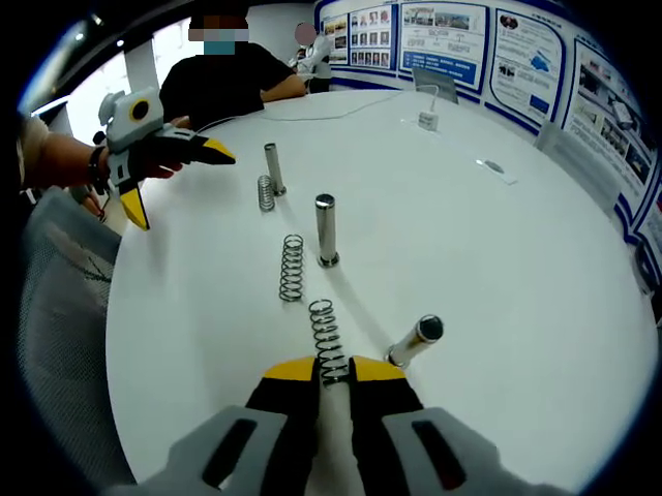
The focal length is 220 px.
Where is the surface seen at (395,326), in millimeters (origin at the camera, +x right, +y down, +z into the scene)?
(39, 46, 132)

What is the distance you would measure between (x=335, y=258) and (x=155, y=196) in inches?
12.31

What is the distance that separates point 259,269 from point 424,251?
13.4cm

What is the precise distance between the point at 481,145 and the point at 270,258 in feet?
1.592

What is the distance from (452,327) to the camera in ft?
0.421

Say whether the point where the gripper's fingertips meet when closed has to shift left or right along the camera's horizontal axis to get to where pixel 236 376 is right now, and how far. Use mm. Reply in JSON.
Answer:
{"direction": "left", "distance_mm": 65}

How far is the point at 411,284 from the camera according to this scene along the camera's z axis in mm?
151

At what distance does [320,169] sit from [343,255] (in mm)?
138

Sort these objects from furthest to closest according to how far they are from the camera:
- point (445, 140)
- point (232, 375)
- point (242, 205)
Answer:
point (445, 140), point (242, 205), point (232, 375)

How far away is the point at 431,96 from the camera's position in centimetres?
75.9

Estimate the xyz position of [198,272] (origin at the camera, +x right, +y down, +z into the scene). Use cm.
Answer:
(-11.7, 1.5, 16.1)

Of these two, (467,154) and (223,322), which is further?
(467,154)

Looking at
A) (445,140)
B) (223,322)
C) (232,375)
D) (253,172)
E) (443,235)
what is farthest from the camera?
(445,140)

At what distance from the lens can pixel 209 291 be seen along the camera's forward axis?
149 millimetres

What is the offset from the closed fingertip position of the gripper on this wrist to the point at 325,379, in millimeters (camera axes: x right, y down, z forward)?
(-9, 10, -14)

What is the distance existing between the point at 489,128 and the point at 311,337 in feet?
2.562

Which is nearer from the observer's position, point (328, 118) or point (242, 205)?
point (242, 205)

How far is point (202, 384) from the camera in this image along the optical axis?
104mm

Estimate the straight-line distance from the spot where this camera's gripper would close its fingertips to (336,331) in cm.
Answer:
1.5

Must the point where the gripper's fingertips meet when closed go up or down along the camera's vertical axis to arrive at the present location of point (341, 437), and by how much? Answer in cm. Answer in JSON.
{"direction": "down", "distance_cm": 3.9}

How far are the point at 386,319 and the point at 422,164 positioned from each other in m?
0.230

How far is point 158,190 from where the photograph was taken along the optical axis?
26.2 centimetres

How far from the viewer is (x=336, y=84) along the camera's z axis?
308.8 cm

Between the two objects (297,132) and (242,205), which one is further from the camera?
(297,132)

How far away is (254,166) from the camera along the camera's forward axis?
10.65 inches

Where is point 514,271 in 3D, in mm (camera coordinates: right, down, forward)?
(169, 15, 153)

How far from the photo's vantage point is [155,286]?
0.150 meters
